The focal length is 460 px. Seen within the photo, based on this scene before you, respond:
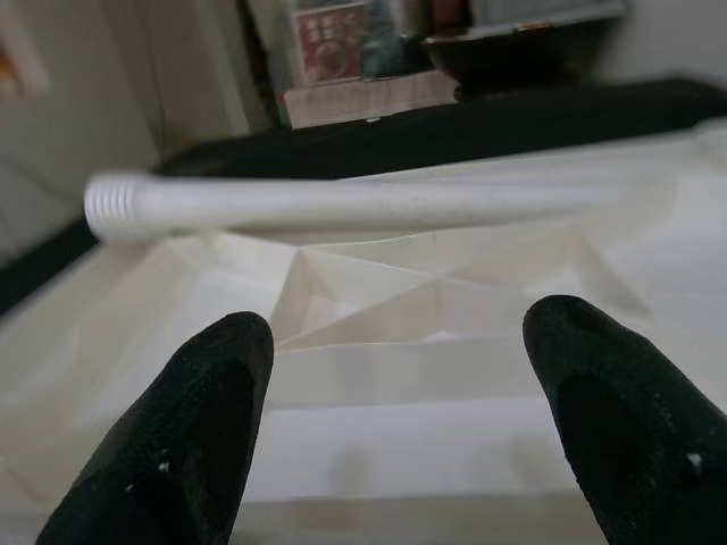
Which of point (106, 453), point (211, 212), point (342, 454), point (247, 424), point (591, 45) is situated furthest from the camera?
point (591, 45)

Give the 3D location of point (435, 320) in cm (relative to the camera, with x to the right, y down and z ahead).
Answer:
(3.6, 2.4, 22.9)

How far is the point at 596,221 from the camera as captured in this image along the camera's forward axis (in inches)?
10.82

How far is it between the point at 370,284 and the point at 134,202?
22.4 centimetres

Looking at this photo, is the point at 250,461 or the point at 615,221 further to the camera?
the point at 615,221

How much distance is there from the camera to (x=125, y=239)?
382 millimetres

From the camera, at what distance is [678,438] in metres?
0.06

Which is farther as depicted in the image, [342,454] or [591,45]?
[591,45]

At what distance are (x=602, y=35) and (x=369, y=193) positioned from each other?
81.4cm

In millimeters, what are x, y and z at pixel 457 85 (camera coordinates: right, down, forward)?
(205, -401, 1005)

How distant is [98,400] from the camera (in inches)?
8.62

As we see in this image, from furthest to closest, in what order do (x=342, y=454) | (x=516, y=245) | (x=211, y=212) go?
(x=211, y=212)
(x=516, y=245)
(x=342, y=454)

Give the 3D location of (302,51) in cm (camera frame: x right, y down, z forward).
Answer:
(-15.5, -57.6, 122.1)

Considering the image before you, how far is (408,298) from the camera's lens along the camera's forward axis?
0.783ft

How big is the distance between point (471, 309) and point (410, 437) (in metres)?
0.08

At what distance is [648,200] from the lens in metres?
0.28

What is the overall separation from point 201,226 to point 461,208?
0.20 metres

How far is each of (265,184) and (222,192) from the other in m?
0.03

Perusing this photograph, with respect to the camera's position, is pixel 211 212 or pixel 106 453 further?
pixel 211 212

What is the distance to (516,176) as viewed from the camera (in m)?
0.33

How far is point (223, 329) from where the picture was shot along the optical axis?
8.8cm

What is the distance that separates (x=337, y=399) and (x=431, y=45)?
0.93 metres

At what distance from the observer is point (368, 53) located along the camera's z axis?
3.843 ft
